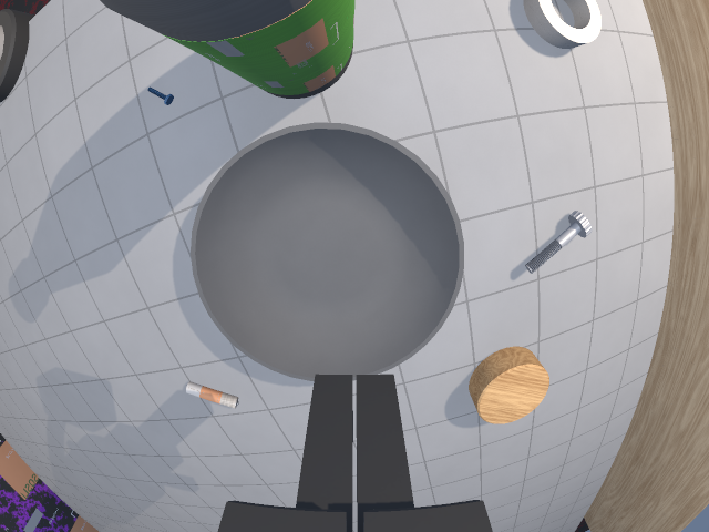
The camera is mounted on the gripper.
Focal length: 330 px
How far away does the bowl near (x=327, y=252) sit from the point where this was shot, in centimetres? 20.0 cm or so.
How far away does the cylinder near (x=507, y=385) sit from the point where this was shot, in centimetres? 21.4 cm or so.
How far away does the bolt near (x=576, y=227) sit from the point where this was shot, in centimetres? 18.6 cm or so.
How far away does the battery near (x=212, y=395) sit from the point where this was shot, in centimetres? 23.6 cm or so.
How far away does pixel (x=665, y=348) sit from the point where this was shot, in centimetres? 40.6 cm or so.
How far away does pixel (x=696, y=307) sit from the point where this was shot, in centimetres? 32.1 cm or so.
